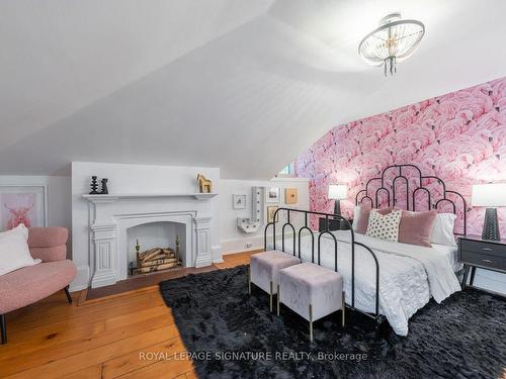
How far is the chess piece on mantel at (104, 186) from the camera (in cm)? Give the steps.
Edge pixels: (104, 178), (104, 194)
Physical span ≈ 20.1 cm
Span in pixels = 194 − 178 = 16 px
Focal length ≈ 220 px
Distance from the camera = focal length × physical span ÷ span in pixels = 220 × 20.1 ÷ 16 = 276.4 cm
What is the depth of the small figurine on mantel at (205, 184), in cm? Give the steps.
Edge pixels: (200, 173), (200, 193)
Physical span ≈ 30.5 cm
Span in pixels = 193 − 173 = 20 px
Distance from the camera = focal length × physical span ÷ span in pixels = 220 × 30.5 ÷ 20 = 335.5 cm
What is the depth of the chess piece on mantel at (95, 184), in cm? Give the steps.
Edge pixels: (94, 175), (94, 194)
Physical span ≈ 23.0 cm
Span in pixels = 194 − 175 = 19 px
Distance from the camera = focal length × physical span ÷ span in pixels = 220 × 23.0 ÷ 19 = 266.3 cm
